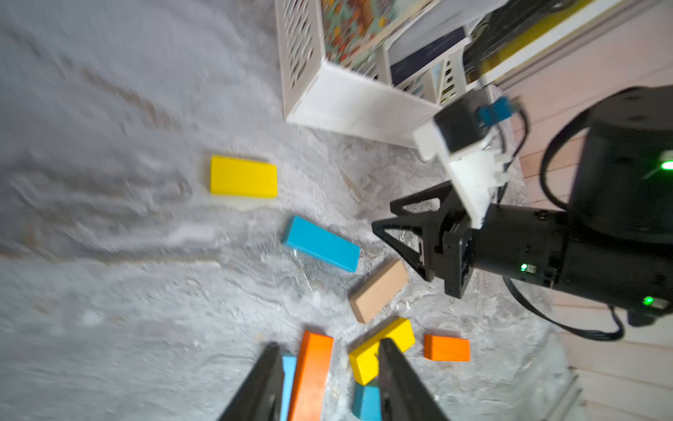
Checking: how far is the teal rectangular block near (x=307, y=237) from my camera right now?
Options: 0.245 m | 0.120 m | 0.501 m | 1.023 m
0.245 m
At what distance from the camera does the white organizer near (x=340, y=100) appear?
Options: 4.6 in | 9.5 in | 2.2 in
9.5 in
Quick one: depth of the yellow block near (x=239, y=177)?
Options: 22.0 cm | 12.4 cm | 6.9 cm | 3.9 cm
22.0 cm
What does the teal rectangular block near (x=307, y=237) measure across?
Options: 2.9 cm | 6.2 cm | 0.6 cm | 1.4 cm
2.9 cm
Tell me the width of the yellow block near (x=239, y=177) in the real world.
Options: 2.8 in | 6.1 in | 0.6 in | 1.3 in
1.3 in
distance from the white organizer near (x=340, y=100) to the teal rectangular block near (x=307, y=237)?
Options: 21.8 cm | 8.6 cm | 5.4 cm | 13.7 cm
13.7 cm
